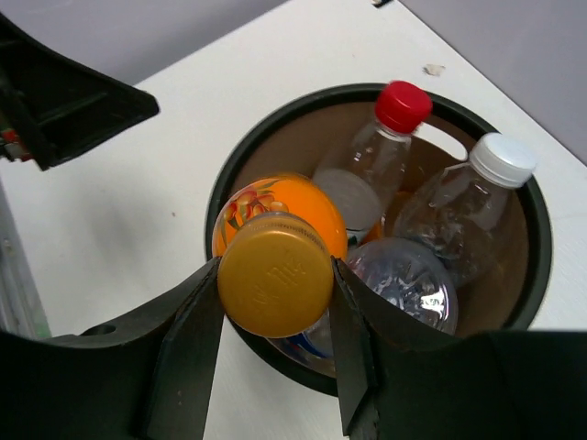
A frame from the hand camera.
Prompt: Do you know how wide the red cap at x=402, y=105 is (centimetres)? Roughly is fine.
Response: 3 centimetres

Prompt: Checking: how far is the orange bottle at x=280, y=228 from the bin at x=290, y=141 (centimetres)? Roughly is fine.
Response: 15 centimetres

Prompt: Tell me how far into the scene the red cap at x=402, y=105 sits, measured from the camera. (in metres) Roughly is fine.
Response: 0.21 metres

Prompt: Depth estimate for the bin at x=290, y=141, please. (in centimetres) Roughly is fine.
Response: 26 centimetres

